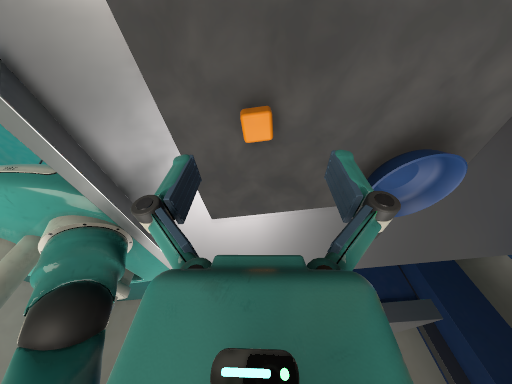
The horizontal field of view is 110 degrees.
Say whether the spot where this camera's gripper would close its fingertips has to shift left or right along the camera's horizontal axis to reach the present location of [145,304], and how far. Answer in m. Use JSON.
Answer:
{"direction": "left", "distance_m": 0.035}

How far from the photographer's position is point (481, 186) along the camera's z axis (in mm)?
285

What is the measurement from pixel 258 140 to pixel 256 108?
0.03 meters

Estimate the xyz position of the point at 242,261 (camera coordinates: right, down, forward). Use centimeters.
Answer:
(-0.5, 2.4, 6.2)

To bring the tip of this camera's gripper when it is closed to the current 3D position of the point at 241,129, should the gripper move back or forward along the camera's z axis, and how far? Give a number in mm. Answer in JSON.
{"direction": "forward", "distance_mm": 56}

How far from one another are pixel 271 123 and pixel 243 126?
0.087 ft

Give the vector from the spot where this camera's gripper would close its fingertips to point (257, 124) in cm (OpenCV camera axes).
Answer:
(-0.3, -4.4, 3.4)

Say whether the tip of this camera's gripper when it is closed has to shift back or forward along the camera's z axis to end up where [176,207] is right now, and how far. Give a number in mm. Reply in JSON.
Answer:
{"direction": "back", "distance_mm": 30}

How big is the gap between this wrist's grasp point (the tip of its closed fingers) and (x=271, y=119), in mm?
59

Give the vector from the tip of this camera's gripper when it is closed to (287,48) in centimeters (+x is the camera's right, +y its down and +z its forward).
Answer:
(2.1, -9.5, 0.9)

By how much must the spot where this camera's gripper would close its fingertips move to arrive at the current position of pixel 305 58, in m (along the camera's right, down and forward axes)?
(0.037, -0.091, 0.014)

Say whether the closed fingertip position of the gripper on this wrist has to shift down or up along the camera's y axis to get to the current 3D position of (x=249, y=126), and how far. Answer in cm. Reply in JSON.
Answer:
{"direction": "up", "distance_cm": 4.2}

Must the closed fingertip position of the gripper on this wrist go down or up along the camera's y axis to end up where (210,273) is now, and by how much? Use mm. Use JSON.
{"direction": "down", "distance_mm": 45}

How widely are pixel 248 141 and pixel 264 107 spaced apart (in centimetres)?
3.5

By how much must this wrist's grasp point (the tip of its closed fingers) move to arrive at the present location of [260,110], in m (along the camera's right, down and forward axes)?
(0.000, -0.055, 0.030)

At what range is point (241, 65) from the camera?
0.15 metres

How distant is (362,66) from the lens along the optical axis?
155mm

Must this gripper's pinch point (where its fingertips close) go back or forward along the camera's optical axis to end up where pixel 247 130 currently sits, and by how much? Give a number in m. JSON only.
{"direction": "forward", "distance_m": 0.038}

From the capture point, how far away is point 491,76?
16.6 cm

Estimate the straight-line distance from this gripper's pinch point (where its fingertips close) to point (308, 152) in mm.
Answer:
104
